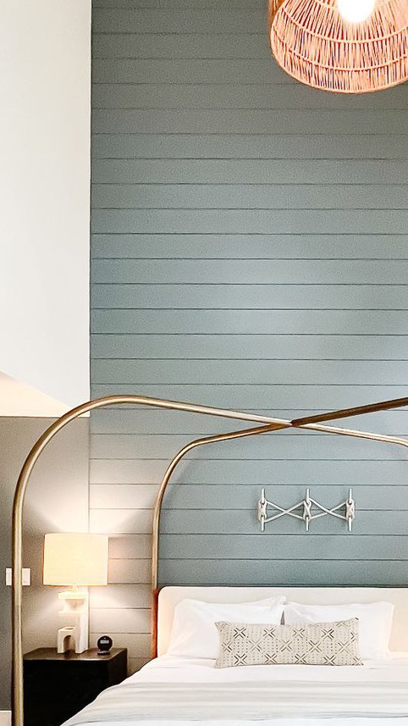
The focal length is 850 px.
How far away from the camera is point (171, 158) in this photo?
568cm

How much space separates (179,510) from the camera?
5.24 meters

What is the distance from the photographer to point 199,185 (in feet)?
18.5

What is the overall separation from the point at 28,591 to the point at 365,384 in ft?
8.08

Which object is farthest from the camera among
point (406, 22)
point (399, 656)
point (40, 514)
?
point (40, 514)

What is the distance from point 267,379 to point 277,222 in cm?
97

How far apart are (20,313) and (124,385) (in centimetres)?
115

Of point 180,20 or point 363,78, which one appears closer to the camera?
point 363,78

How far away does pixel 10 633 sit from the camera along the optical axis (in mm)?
5392

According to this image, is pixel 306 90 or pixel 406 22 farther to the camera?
pixel 306 90

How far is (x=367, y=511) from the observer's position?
5099 millimetres

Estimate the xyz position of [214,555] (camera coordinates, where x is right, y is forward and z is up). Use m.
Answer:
(0.06, 5.16, -1.18)

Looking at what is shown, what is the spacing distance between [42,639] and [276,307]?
2.53 m

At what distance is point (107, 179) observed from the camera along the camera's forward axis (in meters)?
5.72

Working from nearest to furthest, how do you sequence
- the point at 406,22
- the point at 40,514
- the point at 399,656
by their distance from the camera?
the point at 406,22
the point at 399,656
the point at 40,514

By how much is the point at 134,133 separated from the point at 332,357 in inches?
72.9

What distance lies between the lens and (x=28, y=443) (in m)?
5.57

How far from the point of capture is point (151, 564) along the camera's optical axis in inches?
203

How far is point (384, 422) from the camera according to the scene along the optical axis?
17.0 ft

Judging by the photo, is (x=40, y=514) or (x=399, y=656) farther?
(x=40, y=514)

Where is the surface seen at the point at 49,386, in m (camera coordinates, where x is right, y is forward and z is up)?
(-0.83, 4.83, -0.15)

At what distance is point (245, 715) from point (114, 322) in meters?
3.09

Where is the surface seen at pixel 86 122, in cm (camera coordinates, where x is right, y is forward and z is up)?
(-69, 573, 141)
